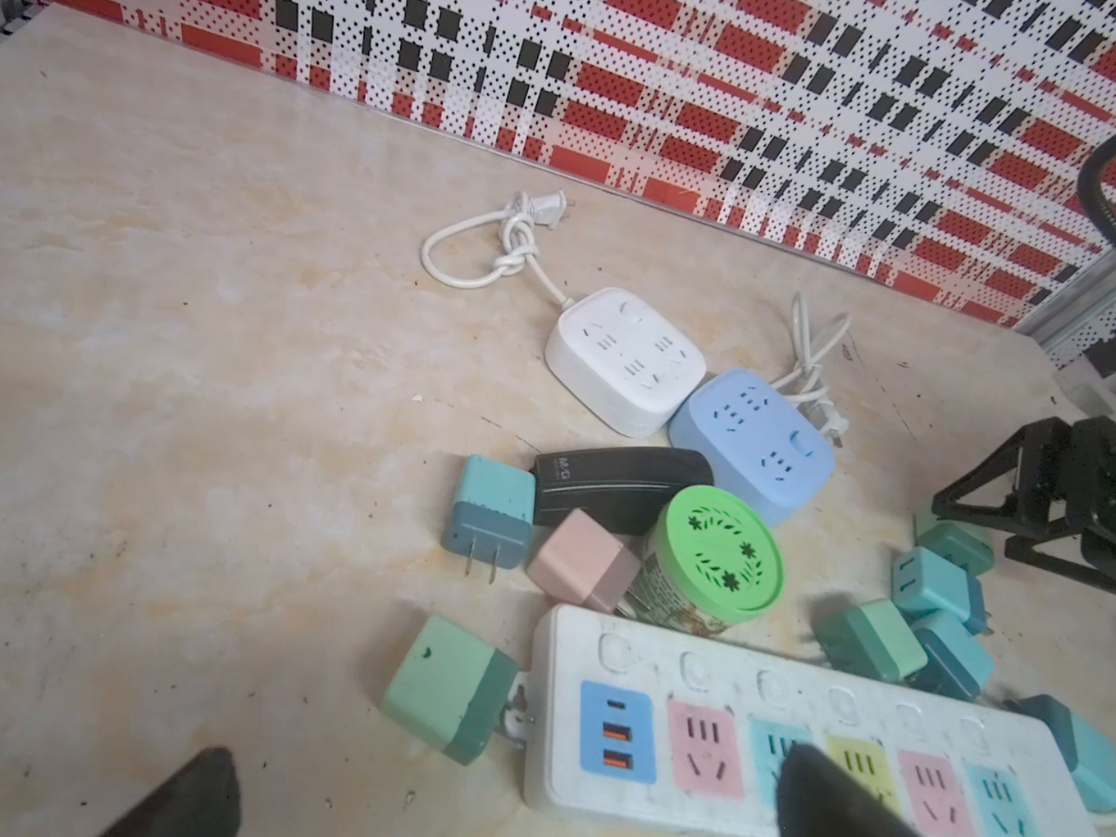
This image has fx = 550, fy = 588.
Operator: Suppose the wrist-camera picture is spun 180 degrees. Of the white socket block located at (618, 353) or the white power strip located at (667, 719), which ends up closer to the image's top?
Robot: the white power strip
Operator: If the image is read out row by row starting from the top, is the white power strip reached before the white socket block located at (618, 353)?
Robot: no
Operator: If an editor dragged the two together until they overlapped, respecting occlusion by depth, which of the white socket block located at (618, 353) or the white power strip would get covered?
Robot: the white socket block
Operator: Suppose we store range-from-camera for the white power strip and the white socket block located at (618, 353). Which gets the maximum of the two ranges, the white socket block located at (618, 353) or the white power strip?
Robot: the white socket block
